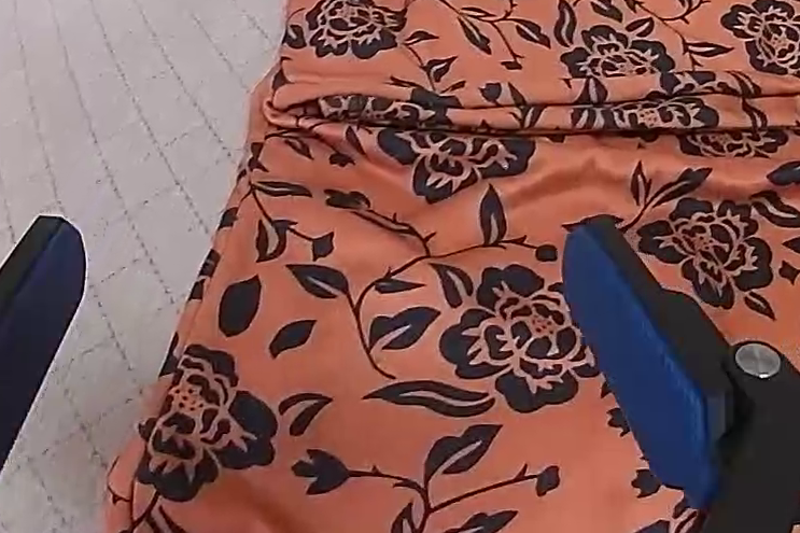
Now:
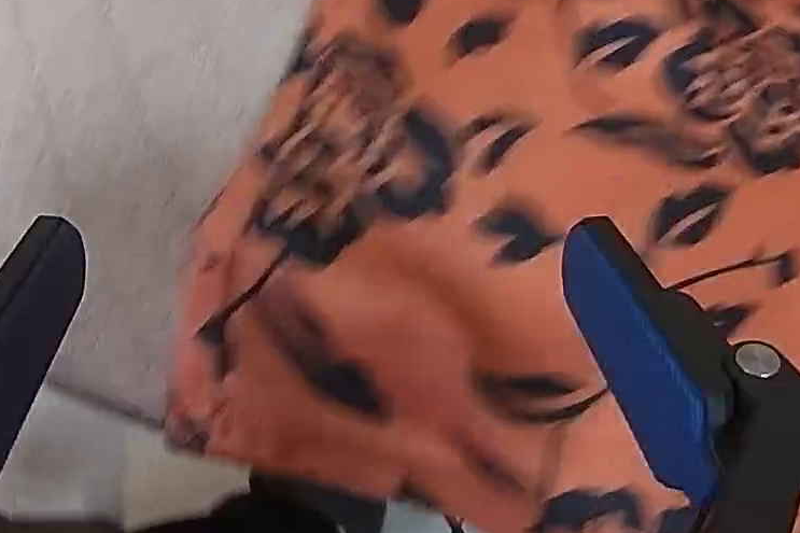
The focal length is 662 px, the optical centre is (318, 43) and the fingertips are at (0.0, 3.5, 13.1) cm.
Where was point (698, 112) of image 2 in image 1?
[474, 370]
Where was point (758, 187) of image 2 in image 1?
[524, 422]
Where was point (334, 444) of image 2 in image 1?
out of view
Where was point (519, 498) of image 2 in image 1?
out of view
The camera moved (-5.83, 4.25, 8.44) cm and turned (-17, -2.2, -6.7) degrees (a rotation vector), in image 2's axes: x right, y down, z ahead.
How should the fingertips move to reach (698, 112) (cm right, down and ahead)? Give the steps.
Match in image 1: (474, 370)
Lens distortion: too large to triangulate
Depth by eye: about 18.1 cm
Right of the camera: about 11.8 cm
Down from the camera: about 2.1 cm
From the fingertips = (right, down, depth) - fingertips = (11.8, 2.1, 18.1) - (0.0, 3.5, 13.1) = (11.8, -1.4, 5.0) cm
Is that point where the fingertips would close? no
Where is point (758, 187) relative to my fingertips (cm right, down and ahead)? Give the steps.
Match in image 1: (524, 422)
Lens distortion: too large to triangulate
Depth by eye: about 16.6 cm
Right of the camera: about 13.4 cm
Down from the camera: about 4.4 cm
From the fingertips = (right, down, depth) - fingertips = (13.4, 4.4, 16.6) - (0.0, 3.5, 13.1) = (13.4, 0.9, 3.5) cm
Is that point where the fingertips would close? no
